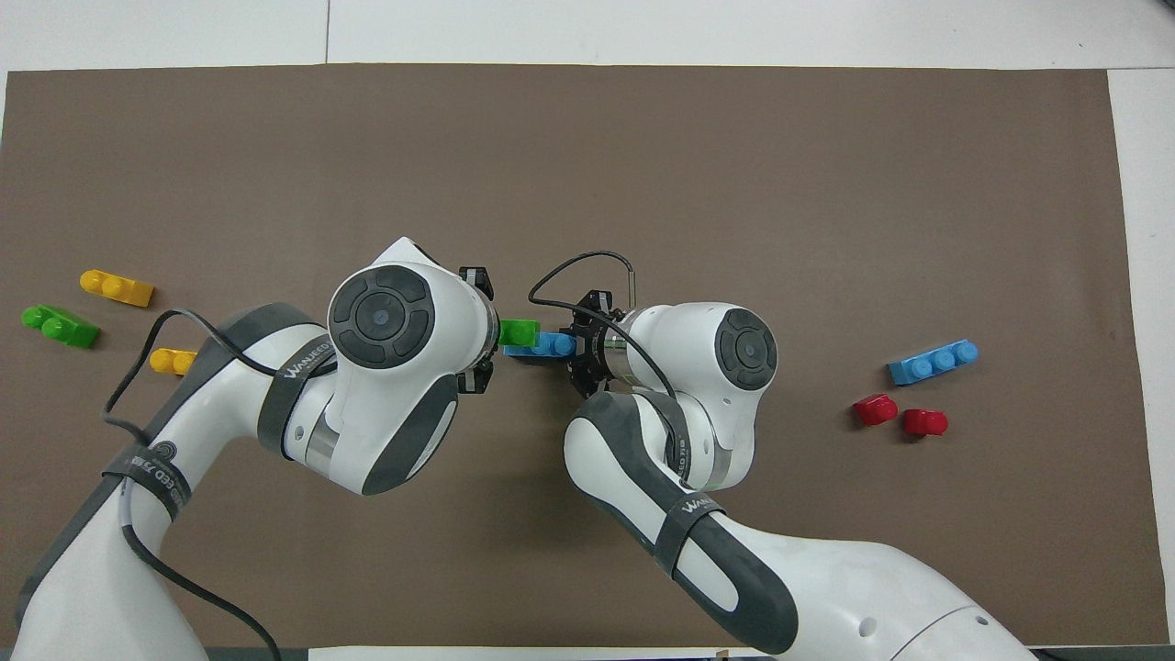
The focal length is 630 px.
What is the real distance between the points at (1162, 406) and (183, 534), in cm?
131.3
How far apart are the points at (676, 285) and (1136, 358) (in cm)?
62.9
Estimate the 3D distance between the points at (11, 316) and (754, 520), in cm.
104.8
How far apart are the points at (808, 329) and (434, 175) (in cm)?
56.1
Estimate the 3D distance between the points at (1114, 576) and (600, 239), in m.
0.805
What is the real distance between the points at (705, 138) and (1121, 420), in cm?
67.7
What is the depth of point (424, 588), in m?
0.816
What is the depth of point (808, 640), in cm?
39.5
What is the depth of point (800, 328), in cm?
85.8
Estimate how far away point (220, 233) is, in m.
0.878
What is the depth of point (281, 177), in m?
0.882
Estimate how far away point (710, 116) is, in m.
0.893
